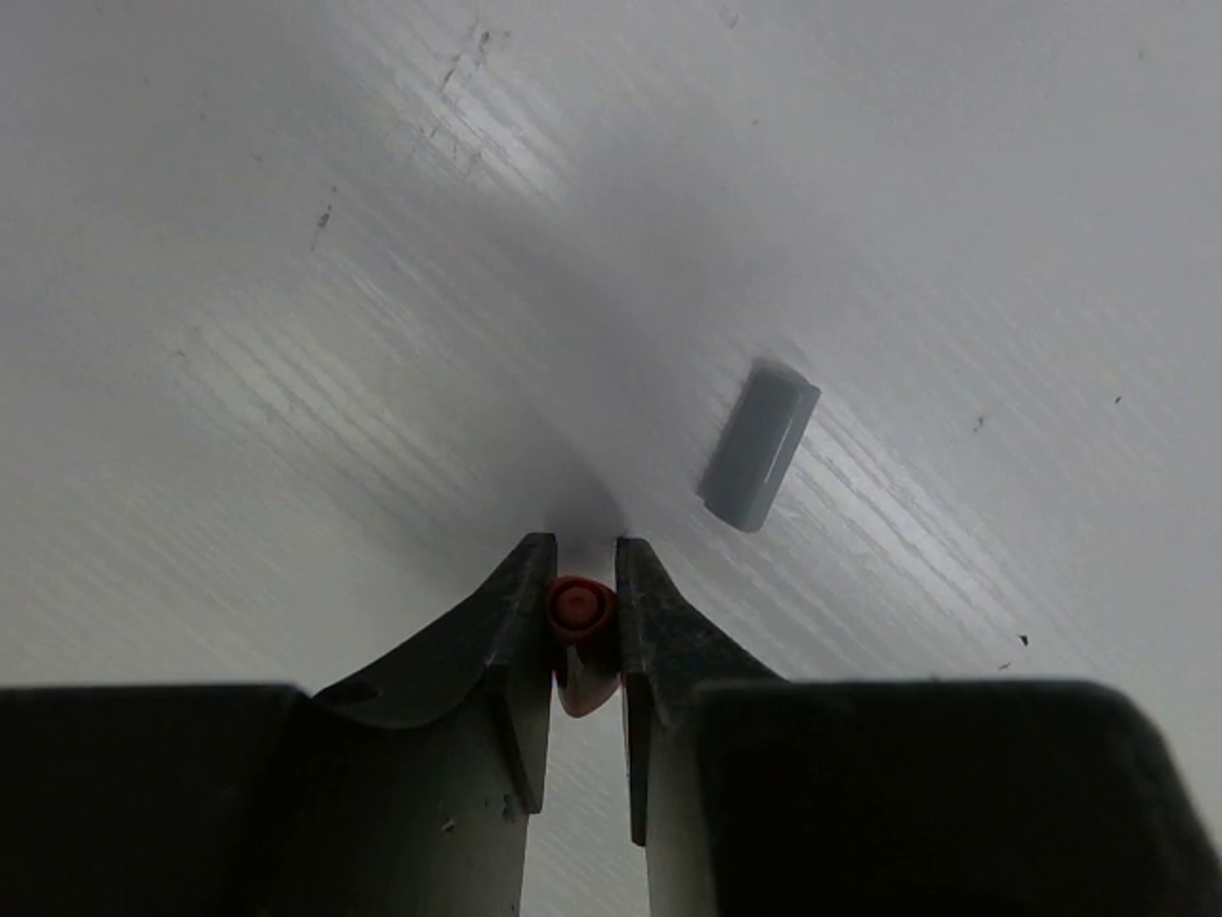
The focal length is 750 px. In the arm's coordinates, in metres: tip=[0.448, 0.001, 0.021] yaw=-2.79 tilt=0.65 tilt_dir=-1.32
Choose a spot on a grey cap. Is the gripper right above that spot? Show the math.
Grey cap: pixel (766, 428)
Where the gripper would land: (587, 550)
Gap right in the image ≈ 0.035 m
Gap up in the image ≈ 0.025 m
Image right, in the arm's axes = (cos(yaw), sin(yaw)) = (cos(-2.79), sin(-2.79)) = (-0.939, -0.344)
Image up, in the arm's axes = (-sin(yaw), cos(yaw)) = (0.344, -0.939)
Move = gap right × image right + gap up × image up = 0.035 × (-0.939, -0.344) + 0.025 × (0.344, -0.939) = (-0.024, -0.036) m
New position = tip + move = (0.448, 0.001) + (-0.024, -0.036) = (0.424, -0.035) m
Length of the move = √((-0.024)² + (-0.036)²) = 0.043 m
Lined up (within 0.02 m)? 0.043 ≥ 0.02, so no
